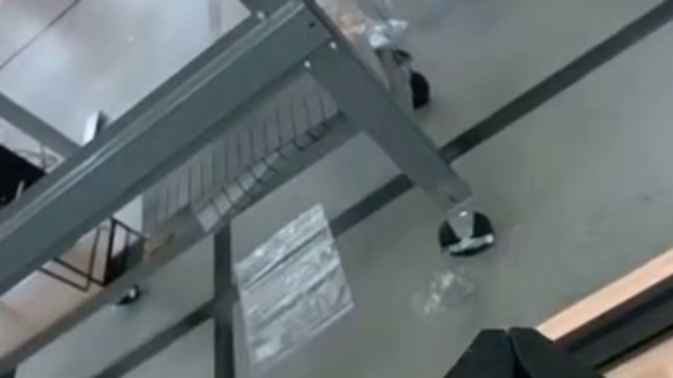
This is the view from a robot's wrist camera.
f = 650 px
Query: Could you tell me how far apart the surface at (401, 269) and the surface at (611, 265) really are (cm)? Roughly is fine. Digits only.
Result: 53
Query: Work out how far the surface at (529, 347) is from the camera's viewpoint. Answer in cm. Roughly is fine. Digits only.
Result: 9
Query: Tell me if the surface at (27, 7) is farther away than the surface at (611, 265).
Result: Yes.
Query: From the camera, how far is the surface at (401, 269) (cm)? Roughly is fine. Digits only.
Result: 159
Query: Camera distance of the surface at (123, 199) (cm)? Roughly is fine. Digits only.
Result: 119
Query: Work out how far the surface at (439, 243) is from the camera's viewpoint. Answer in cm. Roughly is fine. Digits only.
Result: 155
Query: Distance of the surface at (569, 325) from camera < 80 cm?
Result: Yes.
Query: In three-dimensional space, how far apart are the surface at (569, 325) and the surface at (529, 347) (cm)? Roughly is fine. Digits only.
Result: 26
